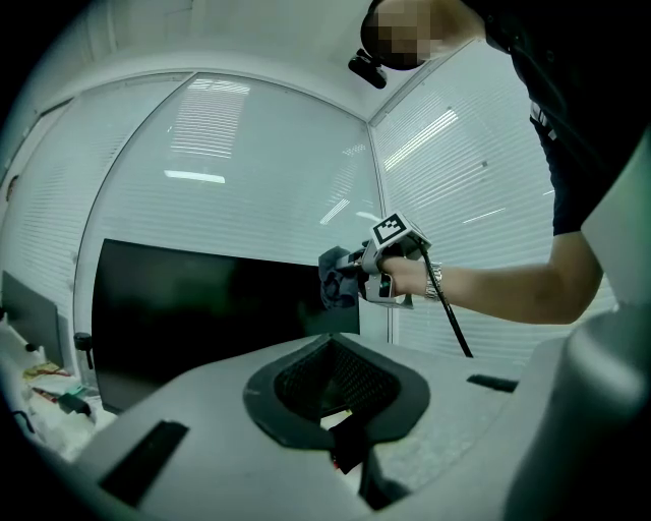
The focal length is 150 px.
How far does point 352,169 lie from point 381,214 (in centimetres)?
30.6

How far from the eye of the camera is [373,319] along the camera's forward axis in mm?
630

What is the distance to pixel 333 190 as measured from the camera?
2.268 ft

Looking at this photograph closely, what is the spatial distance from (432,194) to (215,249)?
2.820ft

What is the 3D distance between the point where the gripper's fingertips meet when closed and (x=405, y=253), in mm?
215

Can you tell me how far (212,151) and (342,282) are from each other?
72.0 cm

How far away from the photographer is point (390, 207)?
0.776m

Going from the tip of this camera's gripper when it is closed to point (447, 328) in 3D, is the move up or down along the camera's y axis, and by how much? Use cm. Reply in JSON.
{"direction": "down", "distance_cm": 20.2}

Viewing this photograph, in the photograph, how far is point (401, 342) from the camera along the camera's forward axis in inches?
23.98

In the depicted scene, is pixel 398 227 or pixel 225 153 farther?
pixel 225 153

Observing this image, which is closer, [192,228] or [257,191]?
[192,228]

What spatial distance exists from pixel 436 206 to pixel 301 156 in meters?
0.653

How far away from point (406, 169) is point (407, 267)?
0.724 metres

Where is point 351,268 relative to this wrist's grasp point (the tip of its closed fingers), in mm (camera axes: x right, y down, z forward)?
(45, -33, 204)

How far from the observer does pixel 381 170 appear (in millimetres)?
841

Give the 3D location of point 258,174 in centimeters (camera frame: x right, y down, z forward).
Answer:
(-27.0, -33.8, 54.3)

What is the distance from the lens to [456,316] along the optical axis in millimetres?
423

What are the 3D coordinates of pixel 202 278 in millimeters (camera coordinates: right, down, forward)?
(-241, 39, 252)

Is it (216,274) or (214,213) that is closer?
(216,274)

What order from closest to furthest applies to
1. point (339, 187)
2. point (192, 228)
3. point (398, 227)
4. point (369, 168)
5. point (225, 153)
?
1. point (398, 227)
2. point (192, 228)
3. point (225, 153)
4. point (339, 187)
5. point (369, 168)

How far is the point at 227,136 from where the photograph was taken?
507 mm

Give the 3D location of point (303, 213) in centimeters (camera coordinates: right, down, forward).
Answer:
(-8.9, -18.2, 59.6)

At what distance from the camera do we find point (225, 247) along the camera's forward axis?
1.445ft

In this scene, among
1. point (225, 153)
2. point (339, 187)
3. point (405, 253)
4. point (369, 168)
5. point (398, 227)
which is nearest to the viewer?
point (398, 227)

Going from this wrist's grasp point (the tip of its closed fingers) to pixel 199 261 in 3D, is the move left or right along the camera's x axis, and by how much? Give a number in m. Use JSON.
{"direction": "left", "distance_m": 0.260}

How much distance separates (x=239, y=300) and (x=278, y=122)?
90.0cm

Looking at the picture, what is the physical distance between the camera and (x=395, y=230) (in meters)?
0.232
